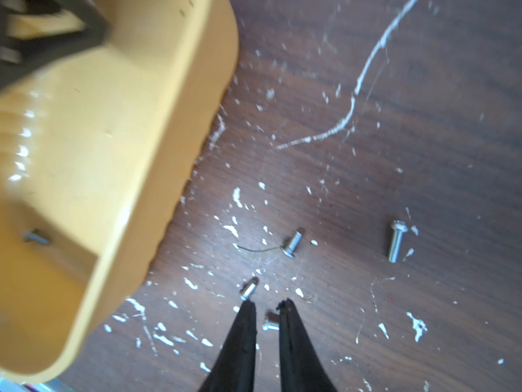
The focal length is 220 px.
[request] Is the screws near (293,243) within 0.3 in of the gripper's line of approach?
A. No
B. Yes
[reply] A
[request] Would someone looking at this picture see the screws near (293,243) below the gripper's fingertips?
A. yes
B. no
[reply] B
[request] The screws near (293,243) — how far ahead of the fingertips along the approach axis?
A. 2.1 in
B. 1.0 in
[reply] A
